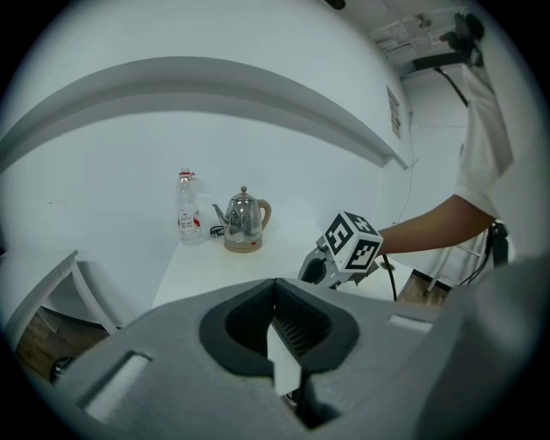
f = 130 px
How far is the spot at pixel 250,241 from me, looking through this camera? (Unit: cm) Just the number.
47
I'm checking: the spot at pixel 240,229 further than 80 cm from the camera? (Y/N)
N
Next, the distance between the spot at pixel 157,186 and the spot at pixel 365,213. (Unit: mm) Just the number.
1573
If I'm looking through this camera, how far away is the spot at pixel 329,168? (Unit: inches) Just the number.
31
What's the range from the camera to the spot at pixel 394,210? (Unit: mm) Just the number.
1115
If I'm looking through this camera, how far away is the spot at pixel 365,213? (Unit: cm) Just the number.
114
